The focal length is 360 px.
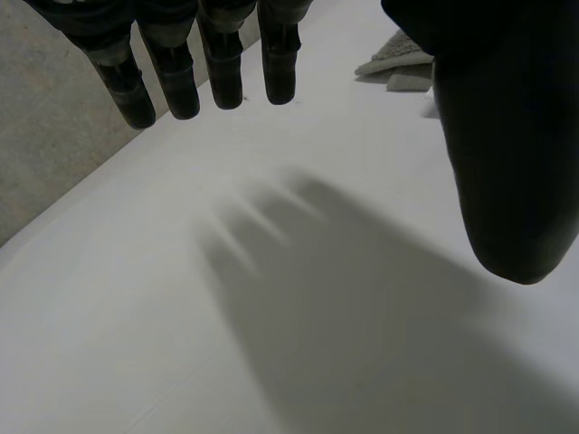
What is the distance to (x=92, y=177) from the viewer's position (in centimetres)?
56.0

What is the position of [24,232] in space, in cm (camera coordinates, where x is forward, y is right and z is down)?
(54.7, -41.3, 2.0)

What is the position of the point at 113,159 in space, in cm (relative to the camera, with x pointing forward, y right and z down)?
(57.9, -29.0, -9.9)

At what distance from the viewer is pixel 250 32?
2.094 ft

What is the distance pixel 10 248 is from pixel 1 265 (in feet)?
0.169

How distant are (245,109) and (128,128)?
304 mm

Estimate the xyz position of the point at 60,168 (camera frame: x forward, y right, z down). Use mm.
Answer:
(576, -376, -84)

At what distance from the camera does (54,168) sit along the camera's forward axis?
22.54 inches

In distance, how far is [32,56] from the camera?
0.509 meters

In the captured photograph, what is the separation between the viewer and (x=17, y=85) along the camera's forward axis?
0.513 metres

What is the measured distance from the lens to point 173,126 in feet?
1.688

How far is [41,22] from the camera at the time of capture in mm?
501

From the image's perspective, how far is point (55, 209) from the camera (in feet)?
1.784

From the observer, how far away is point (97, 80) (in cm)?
55.6
